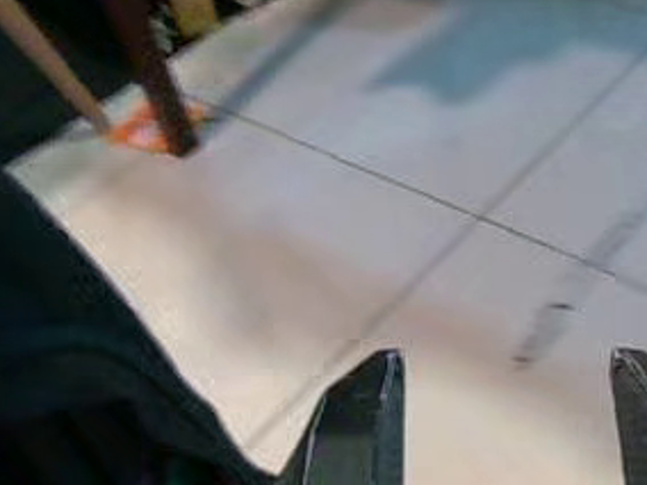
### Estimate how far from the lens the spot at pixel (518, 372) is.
98.8 cm

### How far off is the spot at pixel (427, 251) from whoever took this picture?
115.5 cm

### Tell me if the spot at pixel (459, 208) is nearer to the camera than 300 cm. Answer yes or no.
yes

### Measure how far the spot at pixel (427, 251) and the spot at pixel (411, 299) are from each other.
8.1 cm

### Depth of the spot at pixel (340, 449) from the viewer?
8.9 cm

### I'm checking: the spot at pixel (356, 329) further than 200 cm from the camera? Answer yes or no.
no

